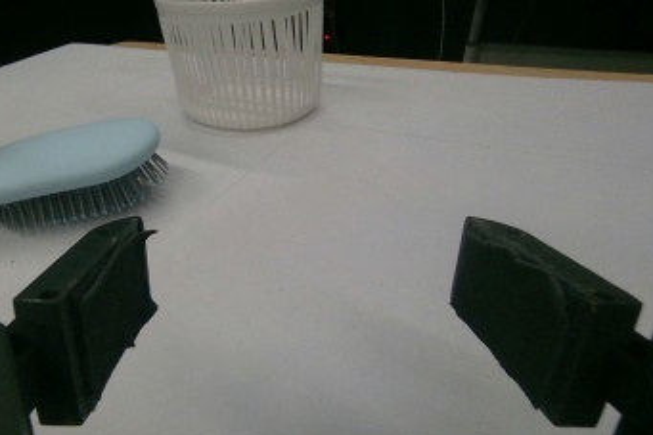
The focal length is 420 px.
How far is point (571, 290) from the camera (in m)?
0.068
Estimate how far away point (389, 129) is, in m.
0.312
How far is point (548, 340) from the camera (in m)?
0.072
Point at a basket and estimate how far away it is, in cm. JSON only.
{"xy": [244, 43], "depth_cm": 28.4}
